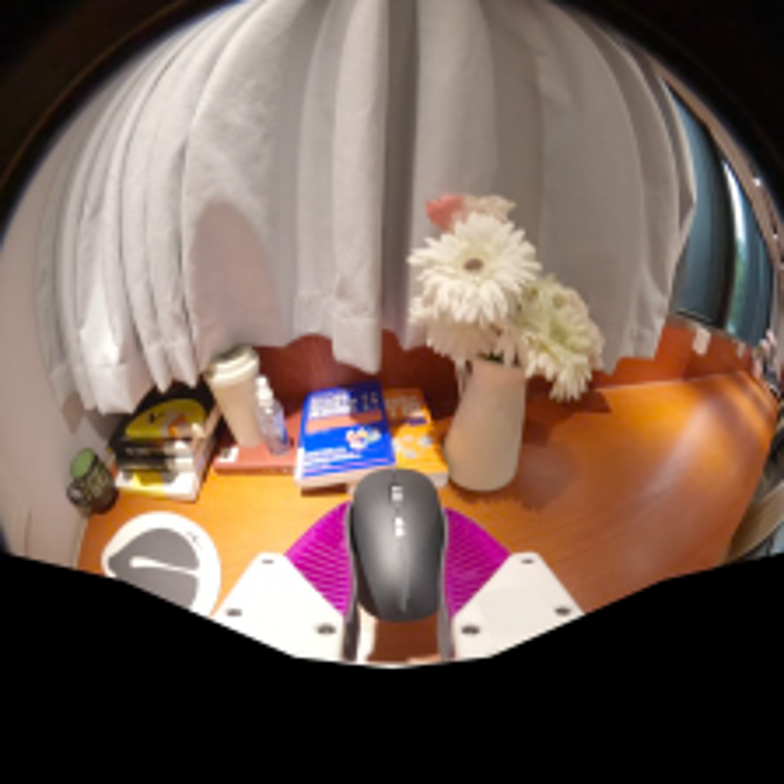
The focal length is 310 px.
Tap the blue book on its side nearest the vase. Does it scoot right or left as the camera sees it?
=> Left.
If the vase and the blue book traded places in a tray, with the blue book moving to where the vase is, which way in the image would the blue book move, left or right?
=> Right.
